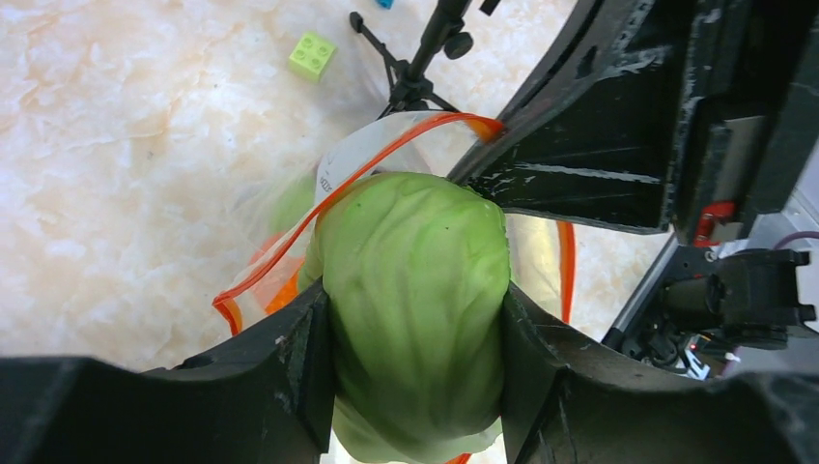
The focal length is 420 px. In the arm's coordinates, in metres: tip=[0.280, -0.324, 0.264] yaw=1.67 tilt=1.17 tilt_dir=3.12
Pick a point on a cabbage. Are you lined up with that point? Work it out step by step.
Cabbage: at (416, 262)
Spot straight below the gripper: (416, 286)
Error right in the picture ≈ -0.011 m
Error up in the picture ≈ 0.000 m
Picture right, in the arm's axes = (cos(yaw), sin(yaw)) = (cos(1.67), sin(1.67)) = (-0.099, 0.995)
Picture up, in the arm's axes = (-sin(yaw), cos(yaw)) = (-0.995, -0.099)
Move = error right * picture right + error up * picture up = -0.011 * (-0.099, 0.995) + 0.000 * (-0.995, -0.099) = (0.001, -0.011) m
Target = tip + move = (0.280, -0.324) + (0.001, -0.011) = (0.281, -0.335) m
Length of the move = sqrt(0.001^2 + (-0.011)^2) = 0.011 m
Lined up (within 0.02 m)? 0.011 < 0.02, so yes
